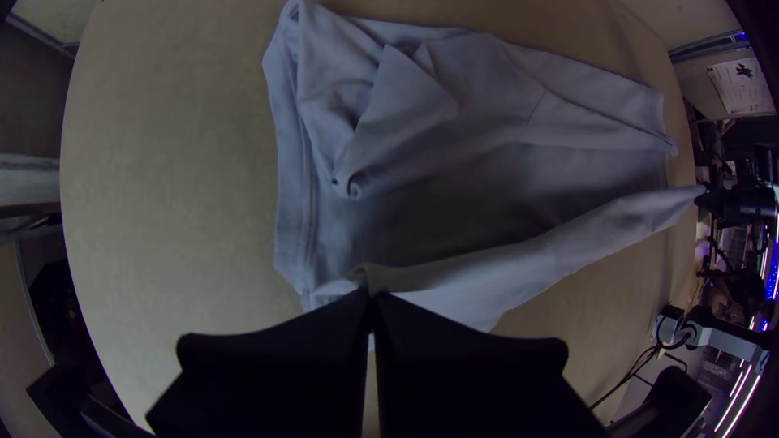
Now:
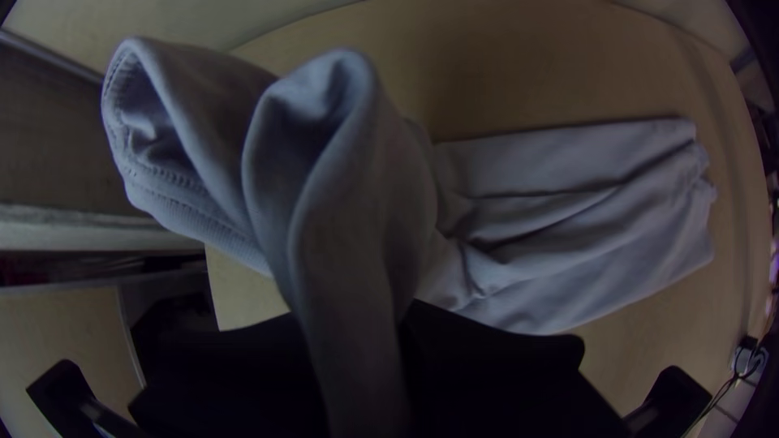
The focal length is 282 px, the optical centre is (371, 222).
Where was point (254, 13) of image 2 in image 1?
out of view
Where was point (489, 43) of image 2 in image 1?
out of view
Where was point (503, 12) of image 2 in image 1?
out of view
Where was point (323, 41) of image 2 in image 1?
out of view
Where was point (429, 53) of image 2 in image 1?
out of view
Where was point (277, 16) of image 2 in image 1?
out of view
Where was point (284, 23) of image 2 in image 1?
out of view
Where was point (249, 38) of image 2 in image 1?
out of view
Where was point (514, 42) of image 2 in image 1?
out of view
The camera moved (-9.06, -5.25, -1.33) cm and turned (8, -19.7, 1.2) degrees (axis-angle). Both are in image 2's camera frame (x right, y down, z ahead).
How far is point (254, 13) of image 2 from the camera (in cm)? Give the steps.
Match in image 1: out of view, so can't triangulate
Depth ≈ 26.5 cm
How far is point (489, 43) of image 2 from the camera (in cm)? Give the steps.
Match in image 1: out of view, so can't triangulate
Depth ≈ 24.1 cm
